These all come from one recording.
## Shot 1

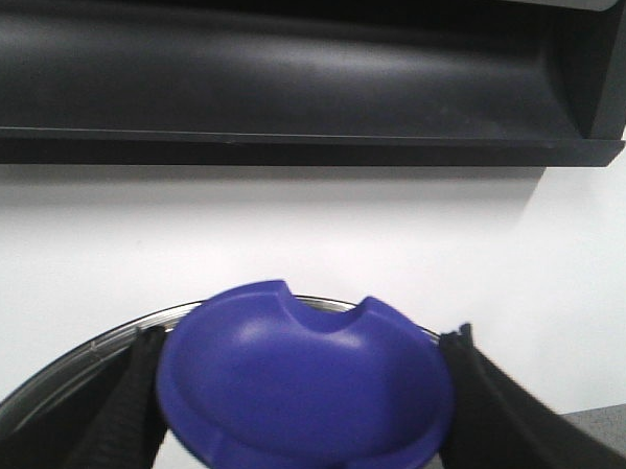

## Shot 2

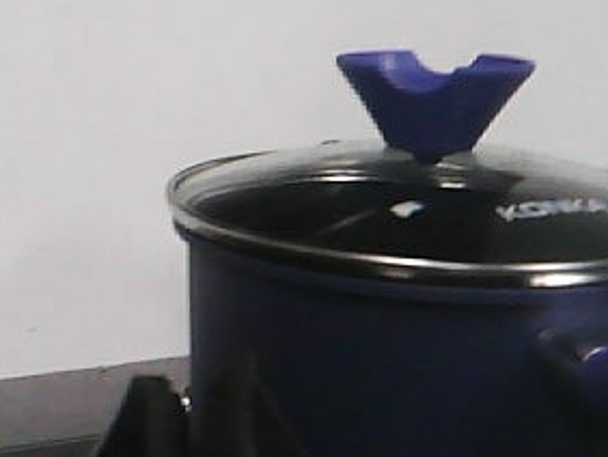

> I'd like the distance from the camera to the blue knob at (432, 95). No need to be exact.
Its depth is about 32cm.
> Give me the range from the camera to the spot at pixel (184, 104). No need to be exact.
Approximately 58cm.
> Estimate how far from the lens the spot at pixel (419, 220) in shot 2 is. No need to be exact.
About 29cm.
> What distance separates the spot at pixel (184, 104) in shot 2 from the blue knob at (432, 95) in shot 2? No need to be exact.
~28cm
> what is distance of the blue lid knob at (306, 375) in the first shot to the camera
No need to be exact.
Roughly 11cm from the viewpoint.
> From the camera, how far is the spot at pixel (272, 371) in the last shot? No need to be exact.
It's roughly 30cm from the lens.
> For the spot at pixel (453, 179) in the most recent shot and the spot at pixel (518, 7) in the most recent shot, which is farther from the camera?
The spot at pixel (518, 7) in the most recent shot is further.
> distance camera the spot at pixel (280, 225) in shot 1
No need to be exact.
43cm.
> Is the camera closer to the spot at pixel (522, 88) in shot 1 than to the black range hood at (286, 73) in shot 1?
no
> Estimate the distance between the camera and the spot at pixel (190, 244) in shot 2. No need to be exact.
32cm from the camera.
